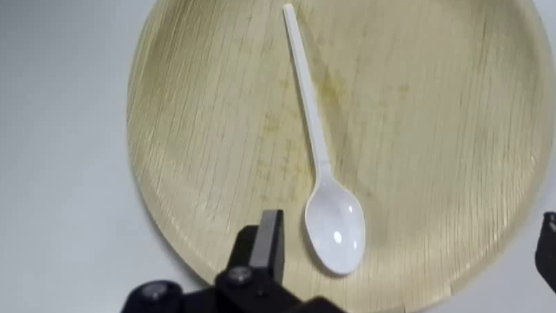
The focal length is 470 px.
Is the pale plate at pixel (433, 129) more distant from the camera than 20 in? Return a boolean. False
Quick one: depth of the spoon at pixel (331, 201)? 11.5 in.
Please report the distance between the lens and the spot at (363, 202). 11.6 in.
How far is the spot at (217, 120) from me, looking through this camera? 11.5 in.
